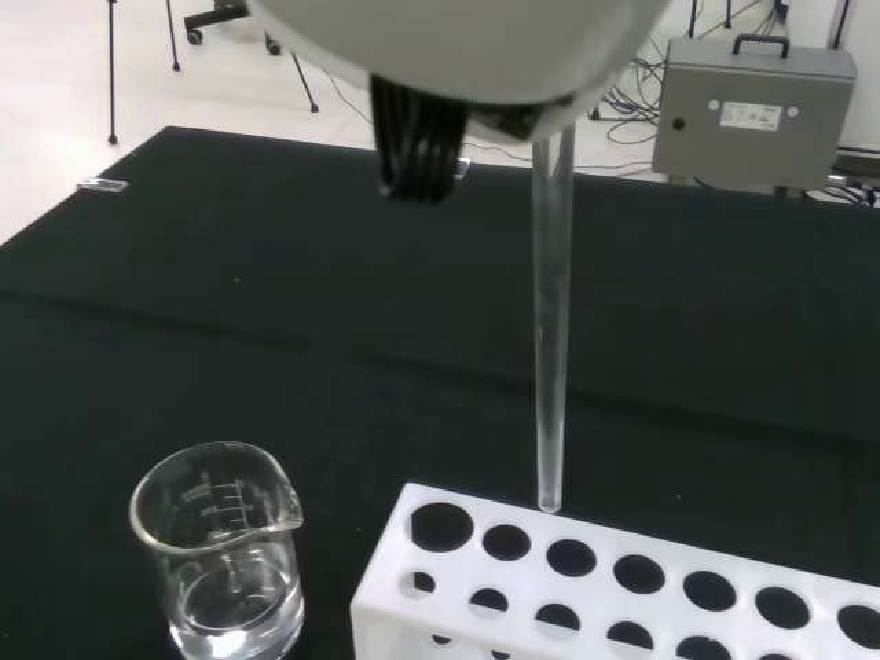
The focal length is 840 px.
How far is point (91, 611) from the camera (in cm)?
44.6
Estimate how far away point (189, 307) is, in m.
0.670
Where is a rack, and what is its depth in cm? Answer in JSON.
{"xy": [619, 593], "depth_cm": 35.6}
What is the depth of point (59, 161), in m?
2.451
